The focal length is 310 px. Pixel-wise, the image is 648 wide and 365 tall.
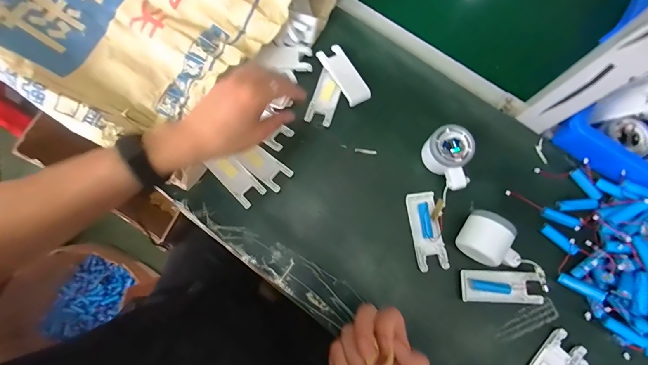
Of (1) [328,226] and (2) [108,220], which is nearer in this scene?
(1) [328,226]

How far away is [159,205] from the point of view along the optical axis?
1209 mm

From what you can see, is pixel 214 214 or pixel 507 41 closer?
pixel 214 214

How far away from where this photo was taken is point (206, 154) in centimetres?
32.8

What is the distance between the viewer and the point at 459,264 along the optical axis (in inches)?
16.54

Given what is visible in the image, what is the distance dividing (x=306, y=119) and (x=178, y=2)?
0.267 m

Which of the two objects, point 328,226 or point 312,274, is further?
point 328,226

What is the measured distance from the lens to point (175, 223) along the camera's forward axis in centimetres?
64.6

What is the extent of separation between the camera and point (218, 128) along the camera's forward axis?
0.322 metres

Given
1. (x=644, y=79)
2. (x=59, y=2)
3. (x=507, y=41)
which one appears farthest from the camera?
(x=507, y=41)

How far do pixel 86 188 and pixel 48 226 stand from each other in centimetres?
5.3

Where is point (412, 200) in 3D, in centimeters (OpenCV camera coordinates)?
(12.6, 2.6, 44.6)

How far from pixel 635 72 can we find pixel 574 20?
0.354 metres

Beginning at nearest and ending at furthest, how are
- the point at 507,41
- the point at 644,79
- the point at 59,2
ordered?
the point at 644,79
the point at 59,2
the point at 507,41

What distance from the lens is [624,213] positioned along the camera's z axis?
16.21 inches

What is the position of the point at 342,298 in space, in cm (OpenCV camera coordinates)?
(2.5, 15.5, 41.8)

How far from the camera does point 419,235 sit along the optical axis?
0.438 metres

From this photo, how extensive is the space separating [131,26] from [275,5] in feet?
0.727

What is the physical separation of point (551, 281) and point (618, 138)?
211mm

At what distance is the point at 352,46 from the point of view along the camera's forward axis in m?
0.512

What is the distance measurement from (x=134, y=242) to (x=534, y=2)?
1408 millimetres

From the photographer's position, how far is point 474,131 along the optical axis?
0.486 metres

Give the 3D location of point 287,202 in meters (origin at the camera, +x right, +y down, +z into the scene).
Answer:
(-0.054, 0.030, 0.470)
